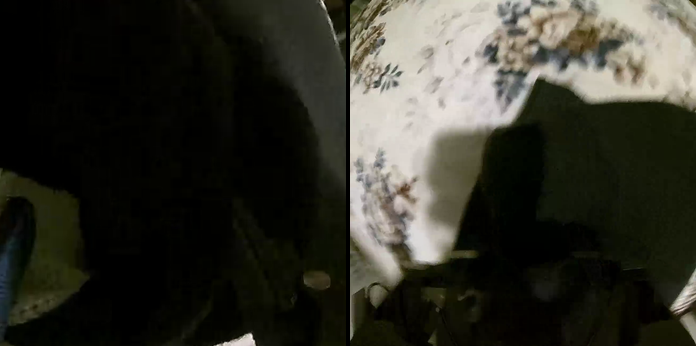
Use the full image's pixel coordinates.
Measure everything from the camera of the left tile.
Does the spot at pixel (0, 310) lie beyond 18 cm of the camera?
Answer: No
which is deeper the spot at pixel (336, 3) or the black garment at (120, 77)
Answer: The spot at pixel (336, 3)
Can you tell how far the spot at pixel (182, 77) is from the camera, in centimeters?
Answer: About 10 cm
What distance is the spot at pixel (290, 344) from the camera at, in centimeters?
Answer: About 7 cm
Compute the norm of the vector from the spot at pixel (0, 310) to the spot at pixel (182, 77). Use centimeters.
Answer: About 7 cm
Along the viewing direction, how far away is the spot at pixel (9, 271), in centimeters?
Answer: About 9 cm
